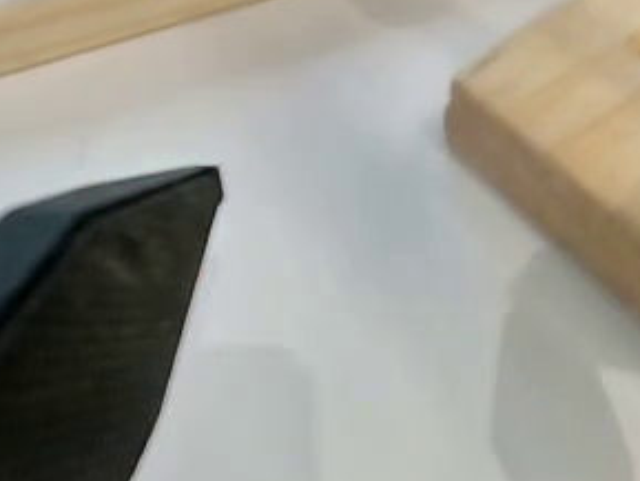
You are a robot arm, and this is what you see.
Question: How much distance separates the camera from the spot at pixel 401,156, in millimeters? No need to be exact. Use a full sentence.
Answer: From where the picture was taken, the spot at pixel 401,156 is about 155 mm away.

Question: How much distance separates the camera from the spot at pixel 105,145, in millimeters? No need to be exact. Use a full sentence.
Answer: From where the picture was taken, the spot at pixel 105,145 is about 171 mm away.

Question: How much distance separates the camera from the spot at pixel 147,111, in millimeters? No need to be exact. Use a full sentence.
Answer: From where the picture was taken, the spot at pixel 147,111 is about 174 mm away.

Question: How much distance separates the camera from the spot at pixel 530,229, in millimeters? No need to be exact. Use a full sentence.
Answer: From where the picture was taken, the spot at pixel 530,229 is about 141 mm away.

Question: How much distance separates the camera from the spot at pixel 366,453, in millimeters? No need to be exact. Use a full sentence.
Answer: From where the picture was taken, the spot at pixel 366,453 is about 125 mm away.

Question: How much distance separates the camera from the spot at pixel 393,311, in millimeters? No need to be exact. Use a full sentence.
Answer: From where the picture was taken, the spot at pixel 393,311 is about 137 mm away.

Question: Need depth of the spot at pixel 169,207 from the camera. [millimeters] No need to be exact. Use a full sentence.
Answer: The spot at pixel 169,207 appears at a camera distance of 90 mm.

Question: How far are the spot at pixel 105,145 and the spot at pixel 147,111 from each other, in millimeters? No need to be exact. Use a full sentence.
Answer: The straight-line distance between the spot at pixel 105,145 and the spot at pixel 147,111 is 13 mm.

